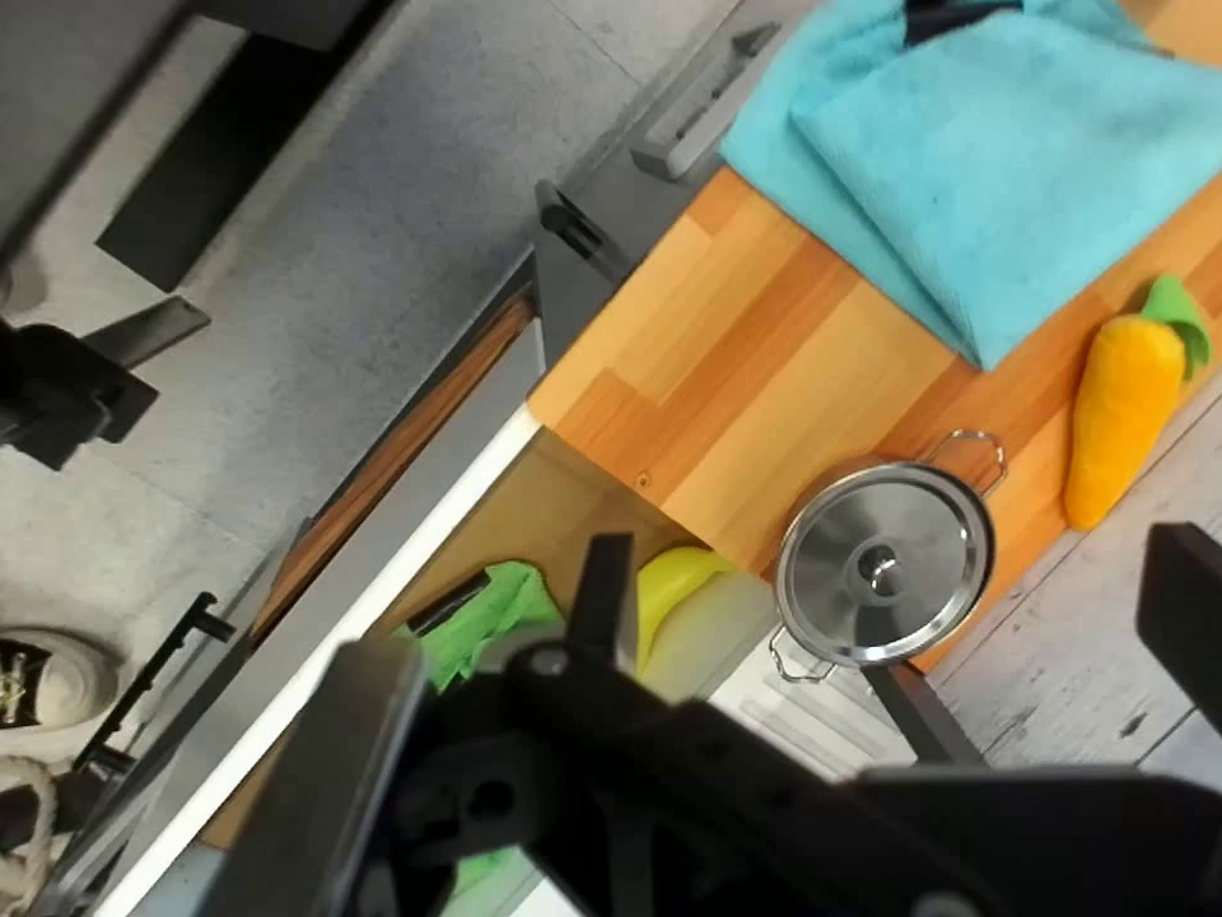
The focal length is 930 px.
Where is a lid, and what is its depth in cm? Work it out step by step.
Position in the image: (885, 545)
Edge pixels: (776, 581), (992, 545)
Size in pixels = sqrt((992 - 776)**2 + (581 - 545)**2) = 219 px
Real size ~ 9.9 cm
Distance = focal length * real size / size in pixels = 930 * 9.9 / 219 = 42.0 cm
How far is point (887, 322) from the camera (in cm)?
40.9
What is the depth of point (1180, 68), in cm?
35.5
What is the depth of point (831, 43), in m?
0.355
